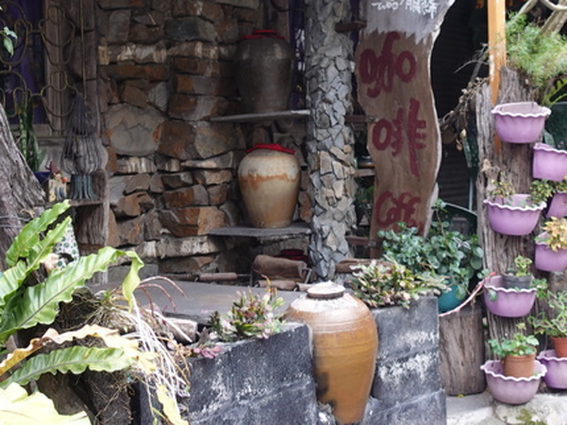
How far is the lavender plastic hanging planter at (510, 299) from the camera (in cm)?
532.0
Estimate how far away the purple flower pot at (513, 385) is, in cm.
527.0
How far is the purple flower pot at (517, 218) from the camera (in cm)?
532.8
